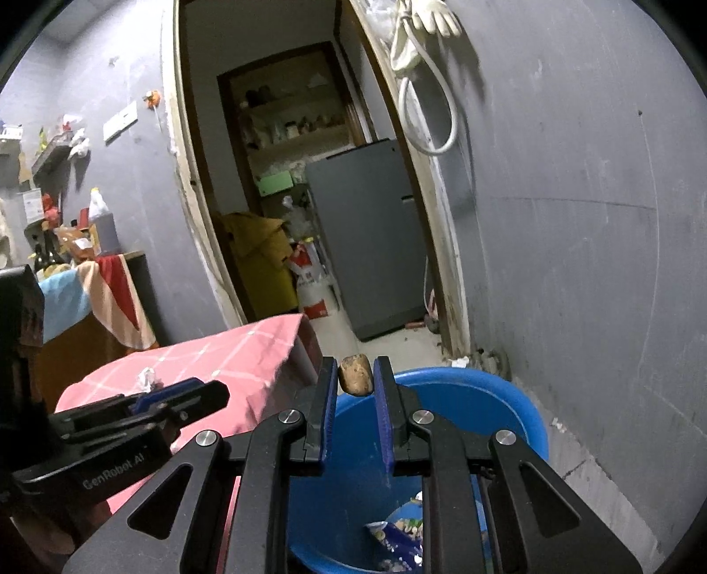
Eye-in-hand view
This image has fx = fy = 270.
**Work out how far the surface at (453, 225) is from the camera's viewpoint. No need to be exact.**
78 centimetres, roughly.

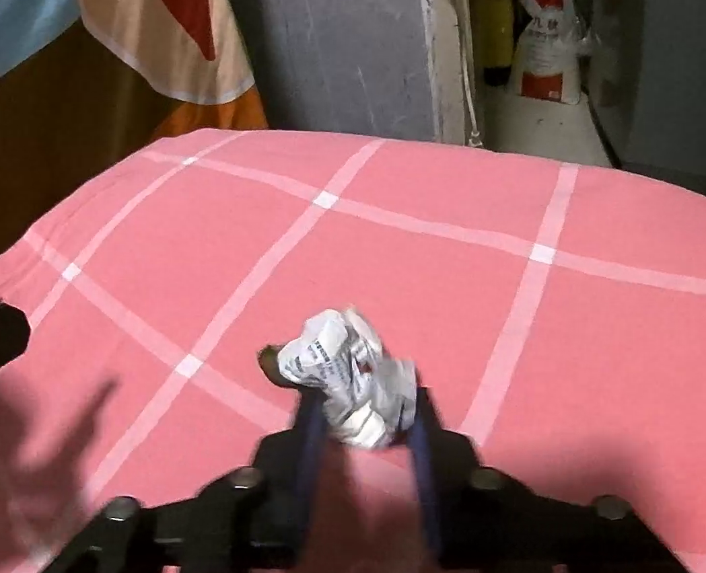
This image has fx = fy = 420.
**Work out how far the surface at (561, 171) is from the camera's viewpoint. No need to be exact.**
19 centimetres, roughly.

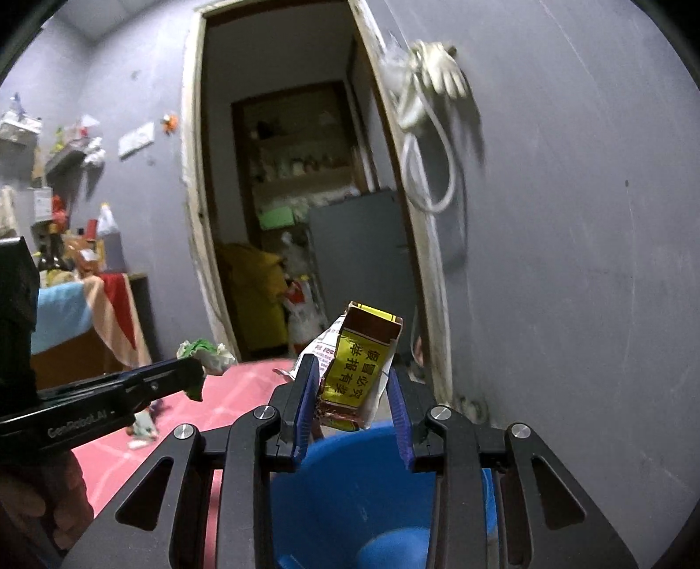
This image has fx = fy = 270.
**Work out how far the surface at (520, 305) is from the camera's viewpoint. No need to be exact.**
59 centimetres, roughly.

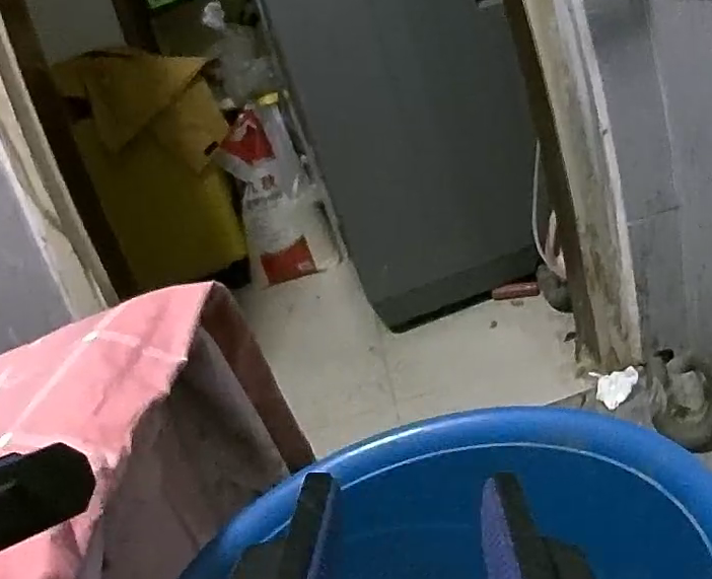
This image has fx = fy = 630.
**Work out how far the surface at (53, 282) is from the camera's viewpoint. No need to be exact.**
80 centimetres, roughly.

